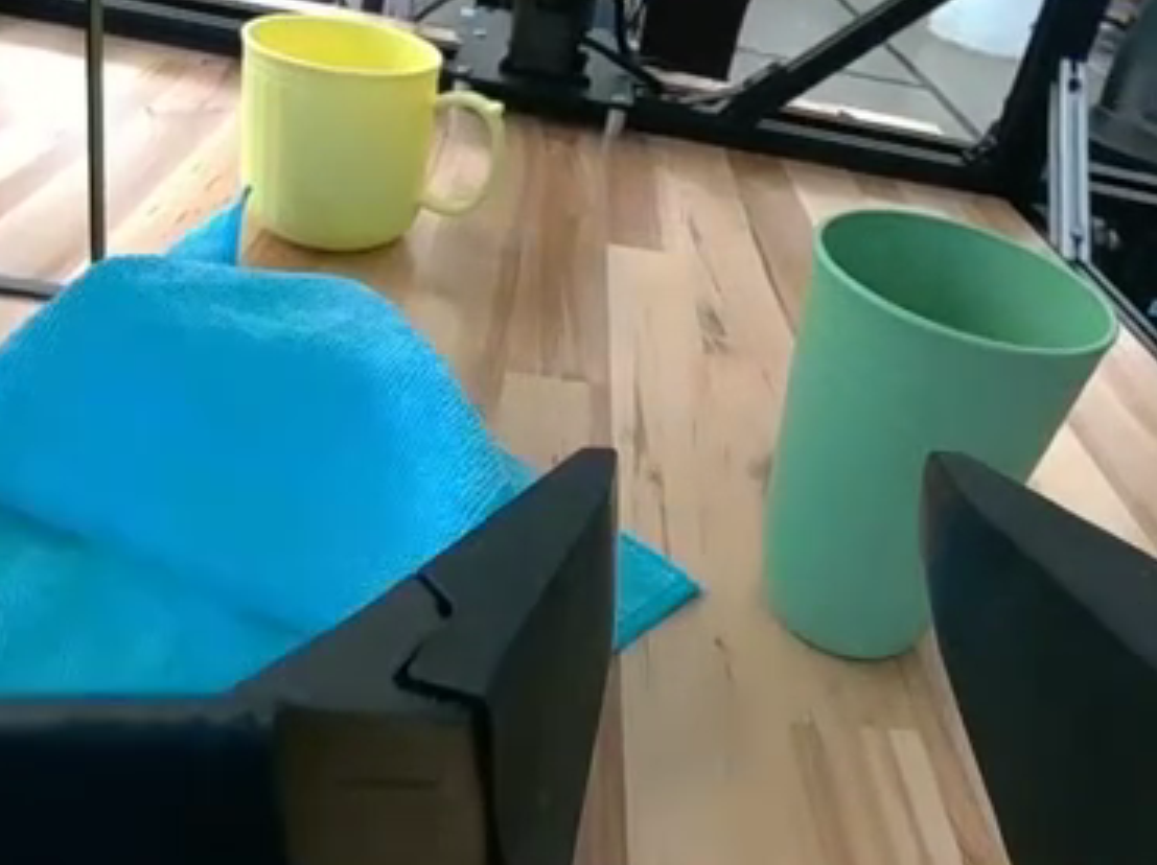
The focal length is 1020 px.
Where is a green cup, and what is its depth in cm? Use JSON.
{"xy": [942, 390], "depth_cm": 25.2}
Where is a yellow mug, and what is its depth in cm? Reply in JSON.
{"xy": [343, 101], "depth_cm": 43.0}
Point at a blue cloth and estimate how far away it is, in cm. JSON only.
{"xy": [208, 456], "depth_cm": 28.4}
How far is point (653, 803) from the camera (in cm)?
25.3
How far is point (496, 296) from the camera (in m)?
0.471
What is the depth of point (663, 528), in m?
0.351
